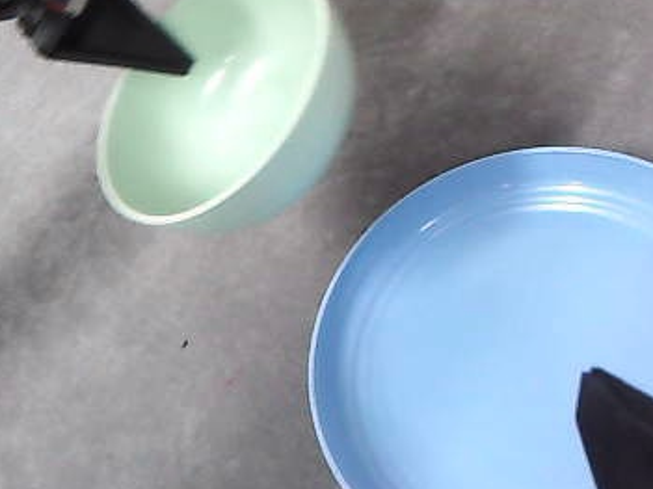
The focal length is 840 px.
Query: 40 cm forward along the gripper axis — would that still leave it short of the empty blue plate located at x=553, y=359? Write 1 for yes and 0 for no.
Result: 0
Query: Is it a move to the right to line the TCP up with the green bowl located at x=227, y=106? Write 1 for yes and 0 for no.
Result: 0
Query: In which direction and by how much should the end effector translate sideways to align with the empty blue plate? No need to be exact.
Result: Right 12 cm
